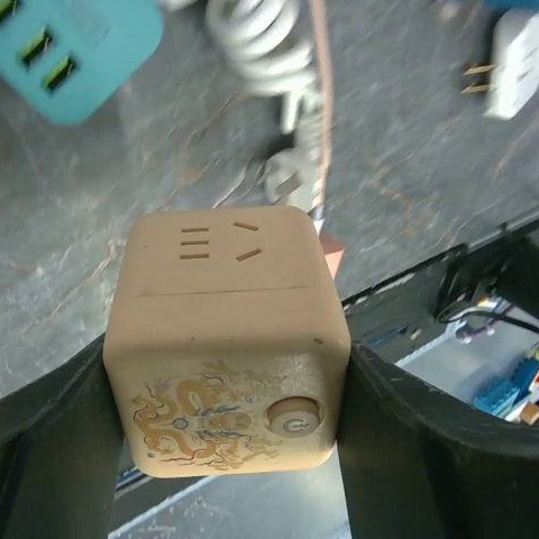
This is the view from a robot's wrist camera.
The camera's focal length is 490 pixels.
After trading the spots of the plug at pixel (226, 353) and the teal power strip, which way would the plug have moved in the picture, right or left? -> left
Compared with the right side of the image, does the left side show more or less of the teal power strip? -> more
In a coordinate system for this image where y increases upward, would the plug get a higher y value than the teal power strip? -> no
